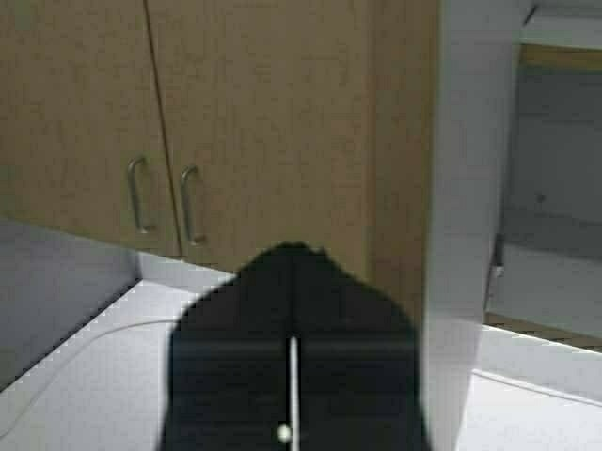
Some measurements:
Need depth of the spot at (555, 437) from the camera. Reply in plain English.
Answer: It's 939 millimeters away.
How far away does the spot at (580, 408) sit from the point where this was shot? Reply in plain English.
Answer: The depth is 982 millimeters.
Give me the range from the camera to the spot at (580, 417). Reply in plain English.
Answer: 976 millimeters from the camera.
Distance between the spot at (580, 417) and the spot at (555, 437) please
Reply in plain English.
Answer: Approximately 68 millimeters.
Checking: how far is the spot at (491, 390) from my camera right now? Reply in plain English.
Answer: I'd say 1019 millimeters.
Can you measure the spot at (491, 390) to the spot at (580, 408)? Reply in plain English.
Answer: ~136 millimeters
